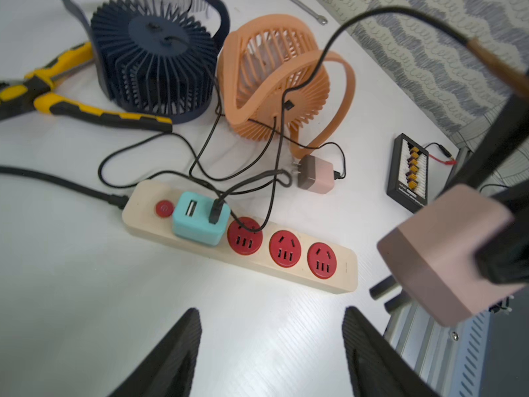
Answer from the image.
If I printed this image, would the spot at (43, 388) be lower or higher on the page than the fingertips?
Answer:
lower
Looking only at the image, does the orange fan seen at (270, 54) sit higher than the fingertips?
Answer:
yes
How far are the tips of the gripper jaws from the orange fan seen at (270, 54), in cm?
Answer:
23.6
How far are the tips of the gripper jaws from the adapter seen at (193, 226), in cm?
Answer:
9.6
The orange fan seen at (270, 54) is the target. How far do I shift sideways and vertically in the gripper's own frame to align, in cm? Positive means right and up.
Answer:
-0.1, 10.4
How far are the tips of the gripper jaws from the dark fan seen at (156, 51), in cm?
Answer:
26.3
